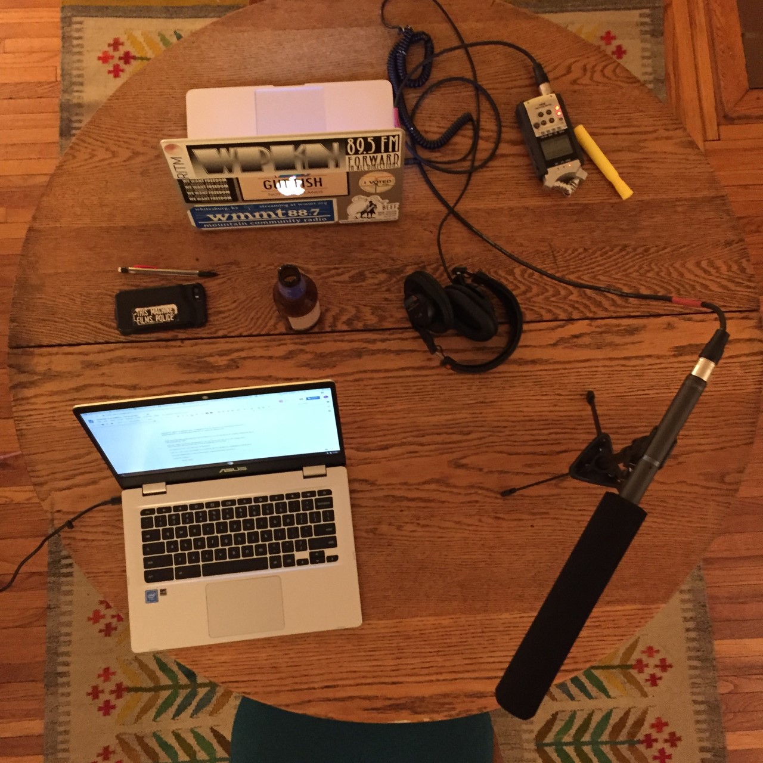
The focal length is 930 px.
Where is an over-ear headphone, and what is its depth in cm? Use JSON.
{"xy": [461, 313], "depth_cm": 137.2}
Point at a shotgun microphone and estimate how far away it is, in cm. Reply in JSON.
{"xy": [596, 556], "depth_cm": 100.1}
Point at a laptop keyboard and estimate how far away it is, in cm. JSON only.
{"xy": [238, 534], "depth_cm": 134.3}
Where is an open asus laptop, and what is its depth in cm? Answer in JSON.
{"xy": [232, 514], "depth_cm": 134.4}
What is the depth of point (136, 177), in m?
1.465
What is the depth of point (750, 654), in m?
1.940
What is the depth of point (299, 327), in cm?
140.4
